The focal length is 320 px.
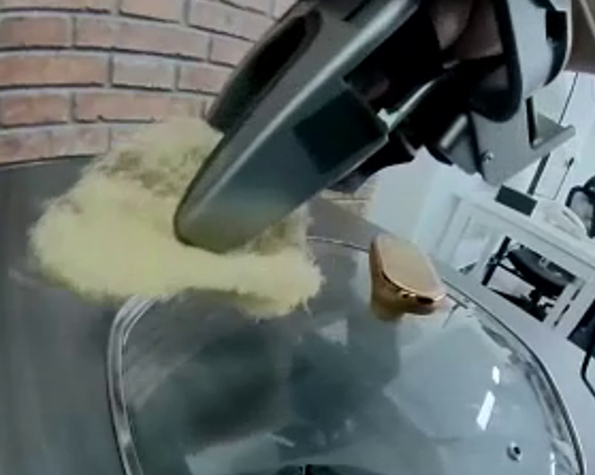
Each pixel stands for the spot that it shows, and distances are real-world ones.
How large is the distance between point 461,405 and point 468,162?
143mm

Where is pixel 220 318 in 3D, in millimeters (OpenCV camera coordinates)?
(-51, 52, 203)

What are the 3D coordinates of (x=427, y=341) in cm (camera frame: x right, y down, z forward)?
(10.0, 7.7, 22.4)

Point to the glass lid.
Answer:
[352, 395]

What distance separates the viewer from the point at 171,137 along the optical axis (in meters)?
0.128

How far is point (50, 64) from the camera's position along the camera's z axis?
425mm

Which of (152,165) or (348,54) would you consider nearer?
(348,54)

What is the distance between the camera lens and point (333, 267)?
30.4cm

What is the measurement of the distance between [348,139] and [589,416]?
275mm

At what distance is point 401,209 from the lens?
108.8 cm

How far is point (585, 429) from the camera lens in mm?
159

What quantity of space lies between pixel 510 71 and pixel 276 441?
18.0cm

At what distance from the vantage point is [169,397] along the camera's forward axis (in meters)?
0.139

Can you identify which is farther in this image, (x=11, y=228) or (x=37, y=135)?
(x=37, y=135)

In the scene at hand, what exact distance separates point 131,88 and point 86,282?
0.556m

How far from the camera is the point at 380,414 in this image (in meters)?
0.154

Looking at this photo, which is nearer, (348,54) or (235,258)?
(348,54)

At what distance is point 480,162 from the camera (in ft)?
0.464
